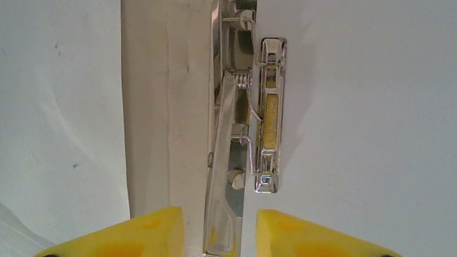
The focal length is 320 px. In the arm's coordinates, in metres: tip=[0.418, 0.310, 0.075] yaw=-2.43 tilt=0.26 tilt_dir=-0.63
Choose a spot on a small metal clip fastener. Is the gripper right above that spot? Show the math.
Small metal clip fastener: at (247, 114)
Where the gripper would land: (228, 157)
Offset right in the picture ≈ 0.009 m
Offset up in the picture ≈ 0.021 m
Picture right, in the arm's axes = (cos(yaw), sin(yaw)) = (cos(-2.43), sin(-2.43)) = (-0.757, -0.653)
Picture up, in the arm's axes = (-sin(yaw), cos(yaw)) = (0.653, -0.757)
Move = offset right × picture right + offset up × picture up = 0.009 × (-0.757, -0.653) + 0.021 × (0.653, -0.757) = (0.007, -0.022) m
New position = tip + move = (0.418, 0.310) + (0.007, -0.022) = (0.425, 0.288) m
Distance to move = √(0.007² + (-0.022)²) = 0.023 m
Lined up (within 0.02 m)? 0.023 ≥ 0.02, so no
